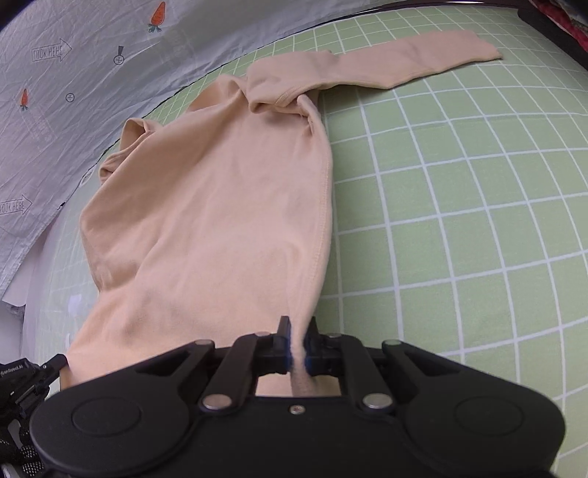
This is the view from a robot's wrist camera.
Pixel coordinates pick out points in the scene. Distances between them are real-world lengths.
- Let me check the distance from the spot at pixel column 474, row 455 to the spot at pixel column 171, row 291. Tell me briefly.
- Around 0.219 meters.
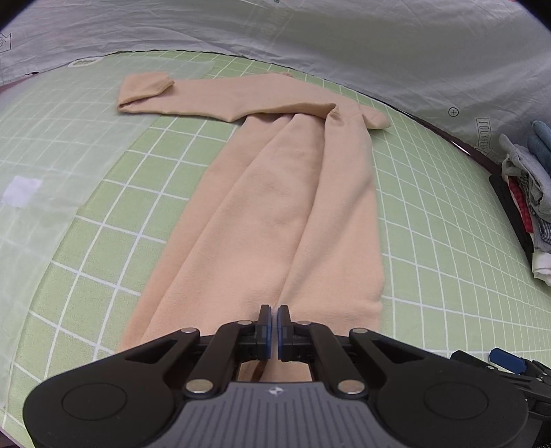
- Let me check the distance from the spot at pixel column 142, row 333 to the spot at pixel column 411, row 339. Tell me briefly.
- Around 0.221 meters.
